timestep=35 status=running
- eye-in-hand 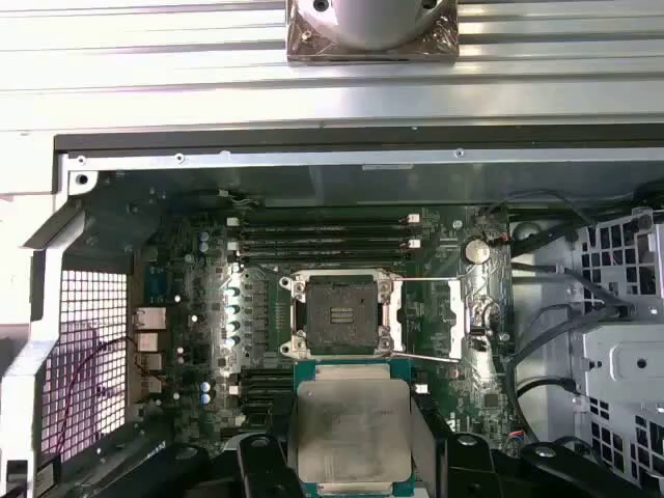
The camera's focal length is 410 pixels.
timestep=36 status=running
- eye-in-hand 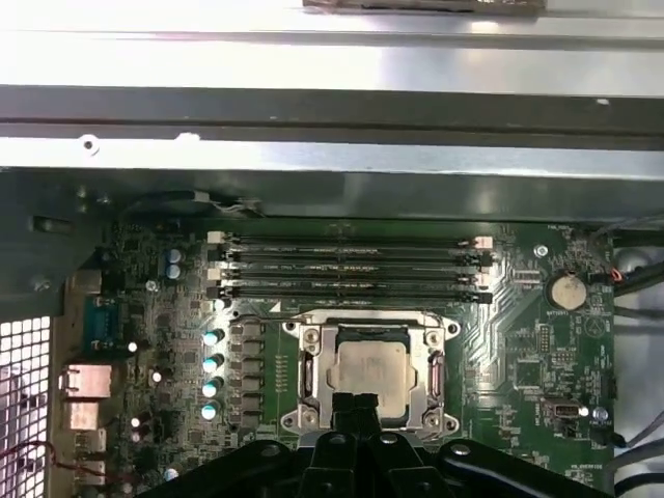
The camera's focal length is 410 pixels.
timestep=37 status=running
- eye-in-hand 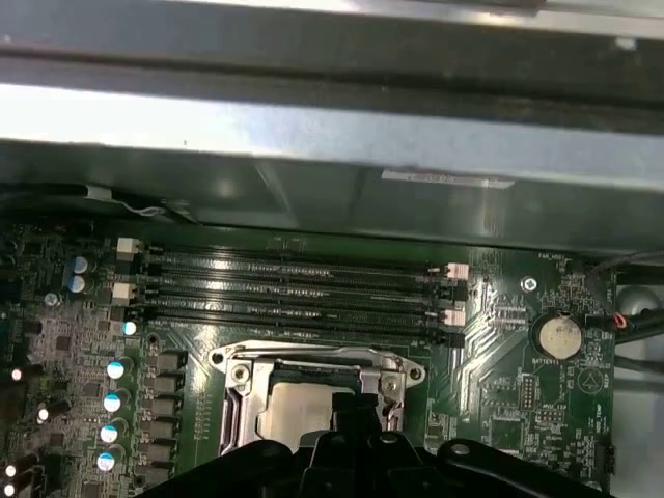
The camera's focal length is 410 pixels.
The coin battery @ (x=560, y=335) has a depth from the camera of 0.190 m.
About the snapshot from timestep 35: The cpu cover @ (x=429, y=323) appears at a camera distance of 0.341 m.
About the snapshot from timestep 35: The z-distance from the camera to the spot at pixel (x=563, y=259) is 0.359 m.
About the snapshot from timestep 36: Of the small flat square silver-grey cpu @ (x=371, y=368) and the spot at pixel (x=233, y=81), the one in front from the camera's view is the small flat square silver-grey cpu @ (x=371, y=368).
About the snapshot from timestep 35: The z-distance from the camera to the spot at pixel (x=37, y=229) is 0.206 m.
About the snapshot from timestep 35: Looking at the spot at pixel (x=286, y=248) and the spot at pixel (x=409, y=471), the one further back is the spot at pixel (x=286, y=248).
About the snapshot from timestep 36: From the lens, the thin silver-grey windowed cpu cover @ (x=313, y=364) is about 0.231 m away.
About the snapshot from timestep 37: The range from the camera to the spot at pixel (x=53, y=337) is 0.195 m.
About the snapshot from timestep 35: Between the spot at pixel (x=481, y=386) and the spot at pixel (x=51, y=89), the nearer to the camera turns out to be the spot at pixel (x=51, y=89).
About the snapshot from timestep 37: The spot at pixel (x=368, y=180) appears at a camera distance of 0.098 m.
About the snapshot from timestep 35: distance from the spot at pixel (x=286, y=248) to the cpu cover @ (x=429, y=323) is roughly 0.134 m
